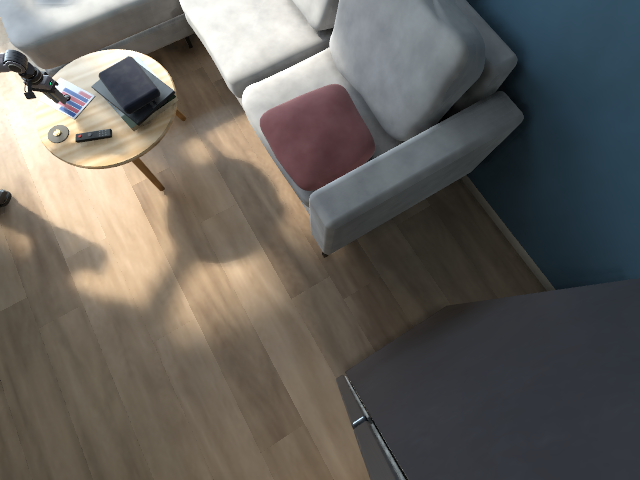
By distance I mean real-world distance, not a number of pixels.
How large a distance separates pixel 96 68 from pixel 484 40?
1.656 m

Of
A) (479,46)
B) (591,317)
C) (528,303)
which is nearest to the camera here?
(591,317)

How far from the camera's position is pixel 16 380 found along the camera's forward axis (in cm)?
150.4

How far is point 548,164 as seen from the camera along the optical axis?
1267 mm

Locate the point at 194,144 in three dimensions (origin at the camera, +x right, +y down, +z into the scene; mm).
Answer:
(-725, -552, 1835)

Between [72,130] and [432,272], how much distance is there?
181.0cm

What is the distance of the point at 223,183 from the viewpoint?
1.775 meters

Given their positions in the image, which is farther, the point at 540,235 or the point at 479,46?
the point at 540,235

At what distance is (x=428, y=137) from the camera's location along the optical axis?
3.842 ft

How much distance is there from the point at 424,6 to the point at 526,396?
1.131 m

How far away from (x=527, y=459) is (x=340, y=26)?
1.507 metres

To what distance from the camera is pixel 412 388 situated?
79.0 centimetres

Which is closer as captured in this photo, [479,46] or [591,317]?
[591,317]

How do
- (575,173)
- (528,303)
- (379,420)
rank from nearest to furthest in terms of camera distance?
(379,420), (528,303), (575,173)

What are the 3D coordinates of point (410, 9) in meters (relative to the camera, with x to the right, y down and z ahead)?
(0.300, -0.765, 1.055)

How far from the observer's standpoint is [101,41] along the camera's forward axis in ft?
5.344

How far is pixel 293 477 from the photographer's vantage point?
1415mm

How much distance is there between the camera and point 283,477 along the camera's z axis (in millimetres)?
1415

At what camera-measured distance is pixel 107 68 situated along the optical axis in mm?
1374

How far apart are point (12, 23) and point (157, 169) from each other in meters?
0.880

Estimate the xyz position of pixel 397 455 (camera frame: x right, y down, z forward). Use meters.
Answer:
(0.131, 0.365, 0.539)

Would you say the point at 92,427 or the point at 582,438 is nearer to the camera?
the point at 582,438

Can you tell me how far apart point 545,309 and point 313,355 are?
3.430 ft
